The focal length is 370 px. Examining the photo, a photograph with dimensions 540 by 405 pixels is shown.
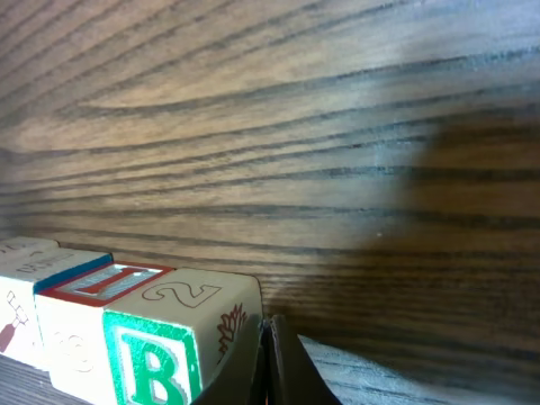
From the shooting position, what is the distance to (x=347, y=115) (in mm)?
85

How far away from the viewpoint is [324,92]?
0.285 feet

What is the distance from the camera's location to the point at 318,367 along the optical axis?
0.332ft

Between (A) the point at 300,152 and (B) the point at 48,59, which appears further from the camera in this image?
(B) the point at 48,59

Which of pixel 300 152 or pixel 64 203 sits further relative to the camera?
pixel 64 203

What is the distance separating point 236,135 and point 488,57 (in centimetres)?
6.0

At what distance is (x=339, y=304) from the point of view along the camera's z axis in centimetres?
9.5

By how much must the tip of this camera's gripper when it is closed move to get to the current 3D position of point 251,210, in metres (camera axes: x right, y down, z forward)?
(-0.004, -0.032, 0.007)

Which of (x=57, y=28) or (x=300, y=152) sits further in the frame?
(x=57, y=28)

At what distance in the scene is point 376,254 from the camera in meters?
0.09

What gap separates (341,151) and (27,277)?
10.1 cm

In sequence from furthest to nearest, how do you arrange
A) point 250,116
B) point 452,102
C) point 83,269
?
point 83,269 → point 250,116 → point 452,102

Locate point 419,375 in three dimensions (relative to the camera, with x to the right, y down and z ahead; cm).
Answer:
(3.6, 4.2, 8.9)

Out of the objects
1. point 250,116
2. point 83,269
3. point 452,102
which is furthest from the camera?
point 83,269

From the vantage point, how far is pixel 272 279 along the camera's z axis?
0.10 meters

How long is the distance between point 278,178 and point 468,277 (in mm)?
50

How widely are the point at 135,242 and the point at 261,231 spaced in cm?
5.0

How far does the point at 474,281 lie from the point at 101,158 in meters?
0.12

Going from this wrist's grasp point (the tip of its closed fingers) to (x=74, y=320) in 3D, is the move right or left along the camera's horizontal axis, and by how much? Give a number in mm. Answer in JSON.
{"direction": "left", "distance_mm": 52}

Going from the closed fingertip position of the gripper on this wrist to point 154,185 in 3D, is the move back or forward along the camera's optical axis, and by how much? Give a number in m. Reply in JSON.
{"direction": "forward", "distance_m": 0.021}

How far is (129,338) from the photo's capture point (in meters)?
0.09

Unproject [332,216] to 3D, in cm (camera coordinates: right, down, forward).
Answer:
(1.6, 0.3, 9.1)

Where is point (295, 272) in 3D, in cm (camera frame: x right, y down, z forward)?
(0.7, 1.9, 9.9)

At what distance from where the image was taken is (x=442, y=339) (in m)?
0.09

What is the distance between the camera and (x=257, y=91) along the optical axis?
9.4 centimetres

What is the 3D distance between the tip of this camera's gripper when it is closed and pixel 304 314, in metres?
0.01
